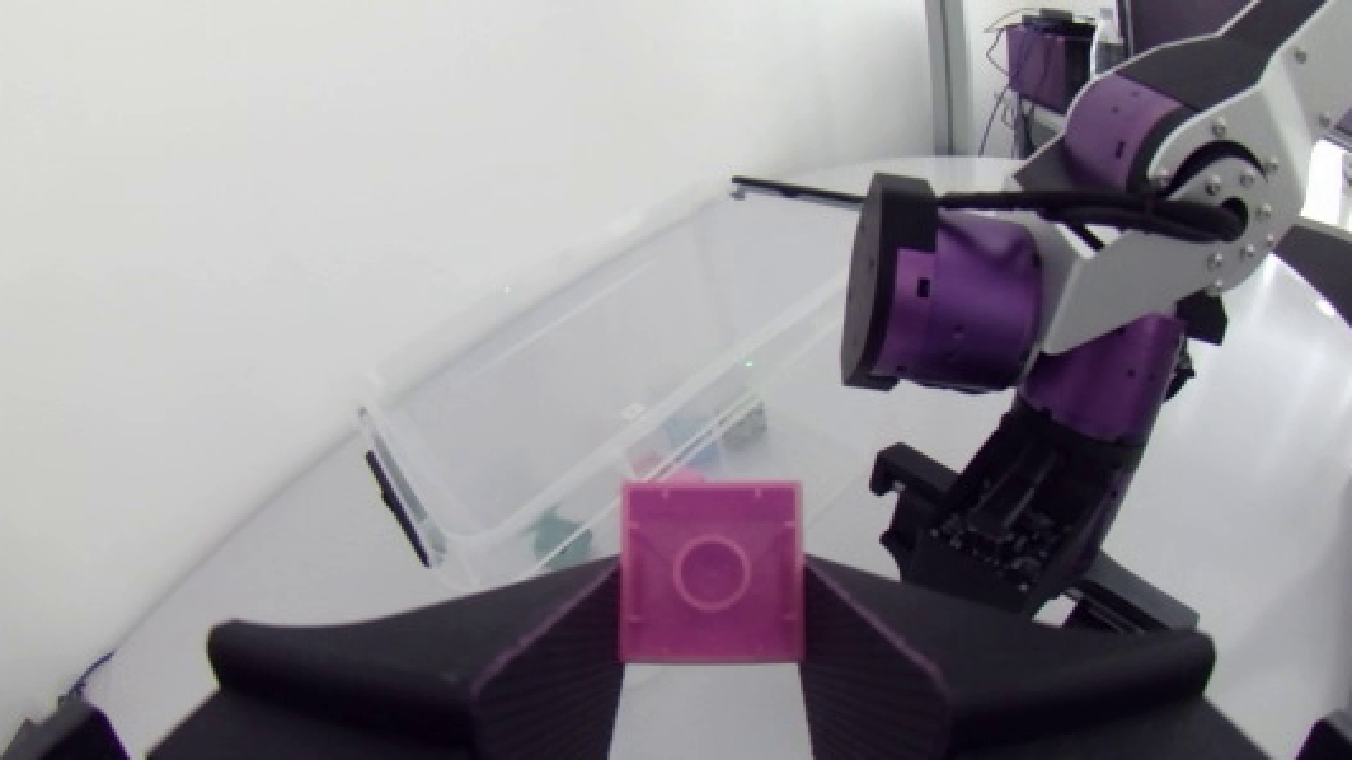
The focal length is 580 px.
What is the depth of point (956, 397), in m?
0.428
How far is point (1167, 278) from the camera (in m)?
0.130
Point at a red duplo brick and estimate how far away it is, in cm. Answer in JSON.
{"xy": [715, 573], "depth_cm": 9.6}
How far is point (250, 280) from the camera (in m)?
0.424
